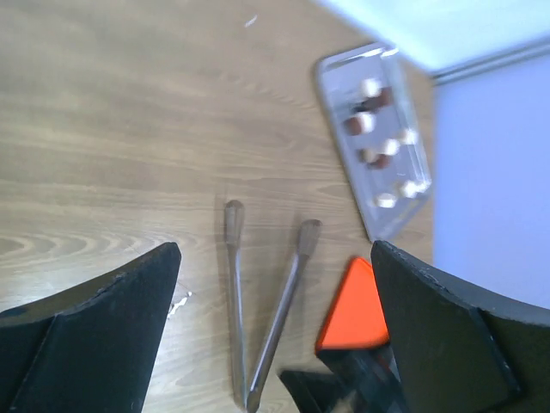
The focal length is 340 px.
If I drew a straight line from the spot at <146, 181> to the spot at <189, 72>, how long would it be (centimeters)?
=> about 14.5 centimeters
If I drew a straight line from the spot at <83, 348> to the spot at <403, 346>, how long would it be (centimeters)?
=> about 9.6 centimeters
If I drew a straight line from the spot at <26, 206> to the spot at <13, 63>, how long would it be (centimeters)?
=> about 12.8 centimeters
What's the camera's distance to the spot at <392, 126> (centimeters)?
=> about 69.1 centimeters
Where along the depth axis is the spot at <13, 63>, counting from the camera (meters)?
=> about 0.296 meters
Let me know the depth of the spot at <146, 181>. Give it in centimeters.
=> about 36.8 centimeters
